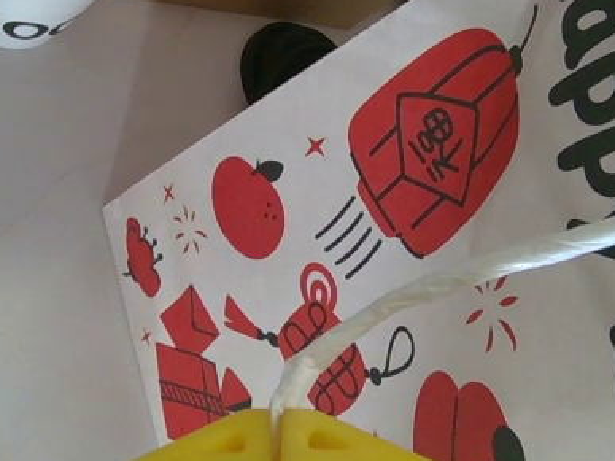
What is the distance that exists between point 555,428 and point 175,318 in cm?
15.6

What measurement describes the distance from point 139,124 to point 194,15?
0.286ft

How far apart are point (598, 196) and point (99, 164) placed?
0.235 meters

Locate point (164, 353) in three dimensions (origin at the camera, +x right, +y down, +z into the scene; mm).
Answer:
(-61, 52, 264)

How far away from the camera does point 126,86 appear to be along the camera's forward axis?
325 mm

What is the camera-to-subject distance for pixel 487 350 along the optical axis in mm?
149

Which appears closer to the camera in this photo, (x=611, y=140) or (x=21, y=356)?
(x=611, y=140)

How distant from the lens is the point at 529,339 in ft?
0.468

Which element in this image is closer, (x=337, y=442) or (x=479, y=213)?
(x=337, y=442)

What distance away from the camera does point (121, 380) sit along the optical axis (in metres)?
0.286

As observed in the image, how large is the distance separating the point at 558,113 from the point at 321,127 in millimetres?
61

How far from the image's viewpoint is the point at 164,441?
286mm

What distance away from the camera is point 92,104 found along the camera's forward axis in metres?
0.310

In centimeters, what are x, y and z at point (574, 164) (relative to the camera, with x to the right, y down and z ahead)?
(6.2, -1.5, 14.9)

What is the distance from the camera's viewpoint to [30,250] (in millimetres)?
273

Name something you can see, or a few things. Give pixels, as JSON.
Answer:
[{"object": "white cord handle", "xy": [522, 258]}]

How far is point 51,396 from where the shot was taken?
0.264m

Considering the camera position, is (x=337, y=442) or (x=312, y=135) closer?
(x=337, y=442)
